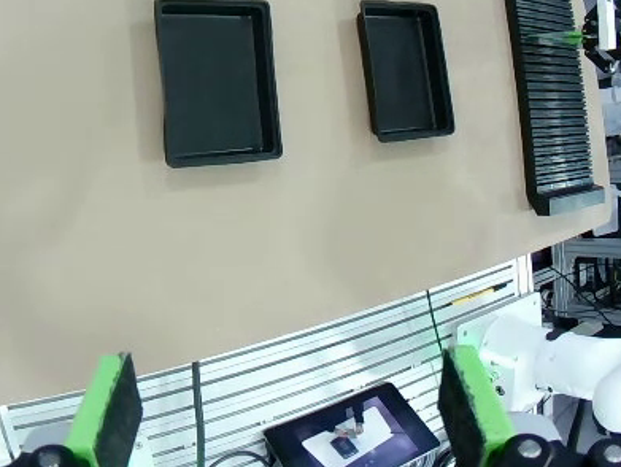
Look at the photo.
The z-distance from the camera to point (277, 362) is 0.856 metres.
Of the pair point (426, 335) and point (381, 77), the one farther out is point (426, 335).
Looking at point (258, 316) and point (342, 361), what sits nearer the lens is point (258, 316).
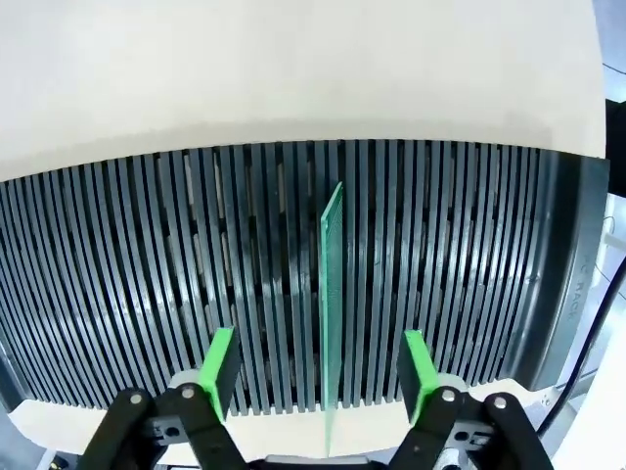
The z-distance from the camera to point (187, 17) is 0.160 metres.
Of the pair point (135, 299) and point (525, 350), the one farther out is point (525, 350).
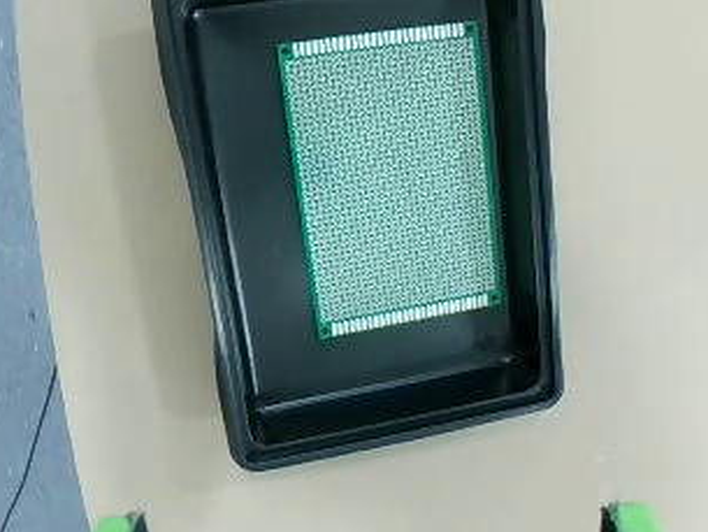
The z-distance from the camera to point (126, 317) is 0.324 metres.
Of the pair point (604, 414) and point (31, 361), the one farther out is point (31, 361).
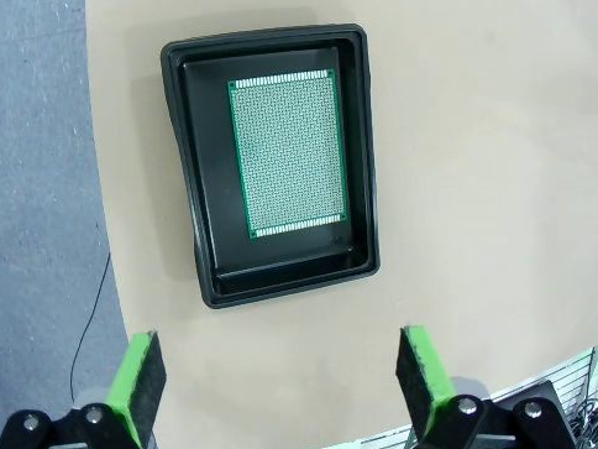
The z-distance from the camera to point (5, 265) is 1.107 metres.
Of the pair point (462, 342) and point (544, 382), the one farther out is point (544, 382).
